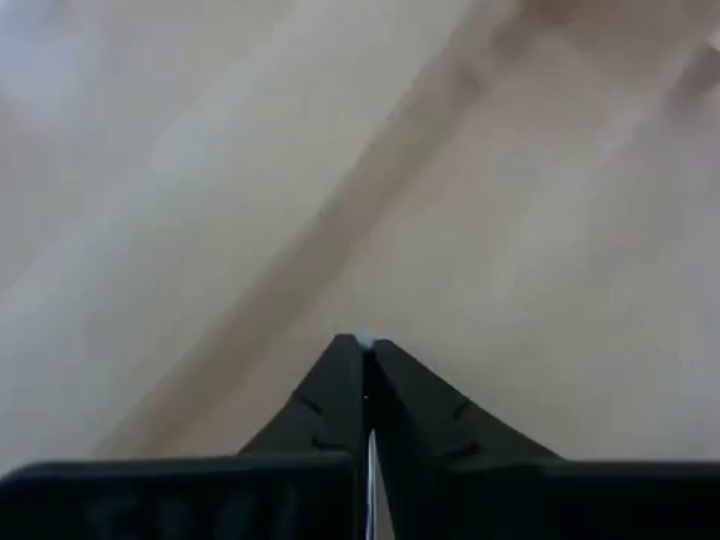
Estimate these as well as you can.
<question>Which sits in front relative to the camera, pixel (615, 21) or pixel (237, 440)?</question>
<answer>Pixel (237, 440).</answer>
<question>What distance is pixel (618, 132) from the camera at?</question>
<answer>124 mm.</answer>
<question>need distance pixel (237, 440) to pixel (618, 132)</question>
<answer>117 mm.</answer>
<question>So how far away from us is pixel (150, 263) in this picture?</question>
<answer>112 mm.</answer>
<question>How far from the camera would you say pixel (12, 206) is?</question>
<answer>113 mm.</answer>
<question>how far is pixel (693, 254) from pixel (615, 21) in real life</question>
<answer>63 mm.</answer>
